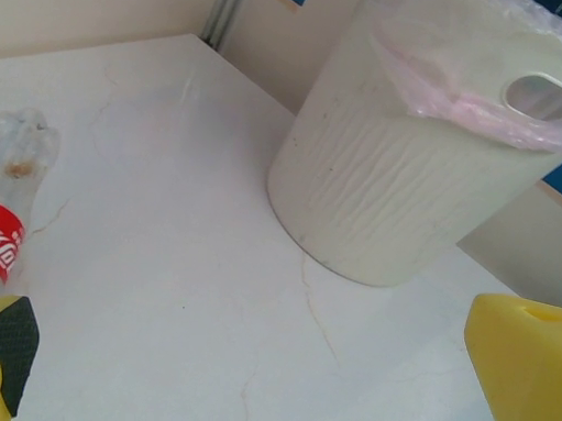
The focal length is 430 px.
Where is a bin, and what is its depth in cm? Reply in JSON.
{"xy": [451, 97], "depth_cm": 32.3}
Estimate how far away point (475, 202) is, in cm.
38.0
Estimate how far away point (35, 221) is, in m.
0.36
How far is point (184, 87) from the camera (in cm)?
62.2
